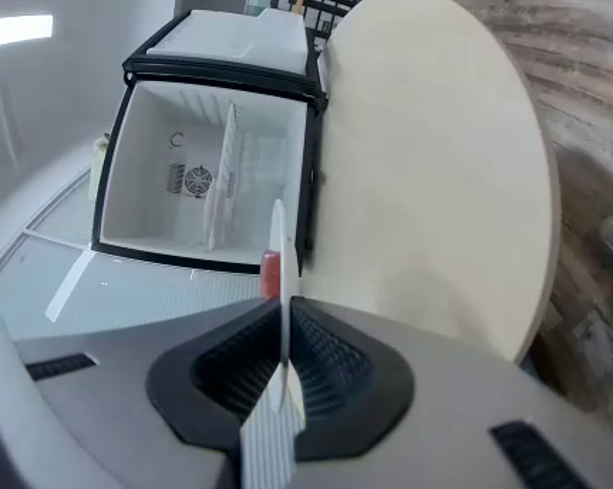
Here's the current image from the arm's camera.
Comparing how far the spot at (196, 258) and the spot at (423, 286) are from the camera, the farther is the spot at (196, 258).
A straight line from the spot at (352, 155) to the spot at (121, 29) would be 3.334 meters long.
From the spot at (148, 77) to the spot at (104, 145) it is 0.194 meters.
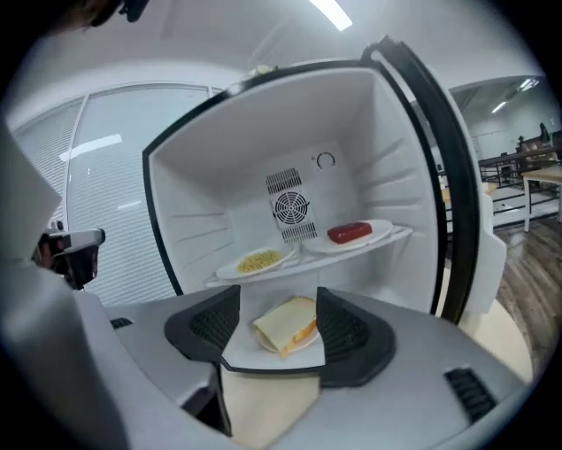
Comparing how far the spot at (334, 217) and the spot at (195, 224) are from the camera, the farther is the spot at (334, 217).
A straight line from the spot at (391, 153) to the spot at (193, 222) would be 0.361 meters long.
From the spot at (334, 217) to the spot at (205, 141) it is 0.324 meters.
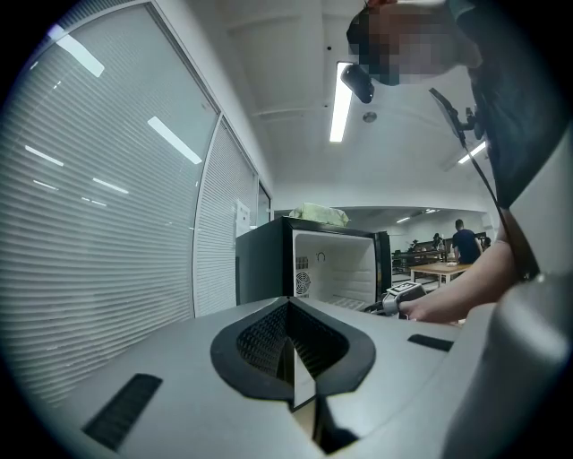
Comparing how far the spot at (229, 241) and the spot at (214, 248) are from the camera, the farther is the spot at (229, 241).
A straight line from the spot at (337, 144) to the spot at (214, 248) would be 3.274 meters long.
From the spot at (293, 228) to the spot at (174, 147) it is 0.863 meters.
